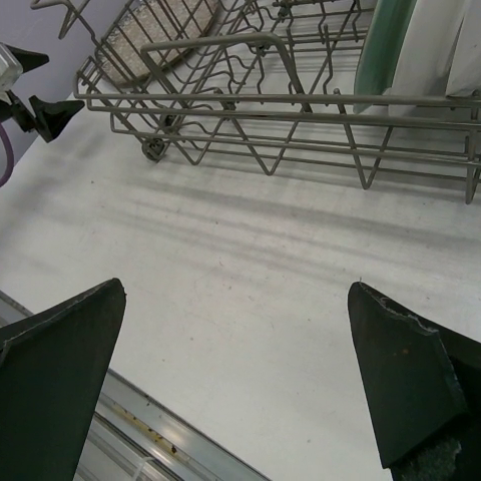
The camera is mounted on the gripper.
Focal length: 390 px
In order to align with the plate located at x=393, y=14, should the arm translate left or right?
right

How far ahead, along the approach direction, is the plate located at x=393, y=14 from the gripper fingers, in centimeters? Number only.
20.1

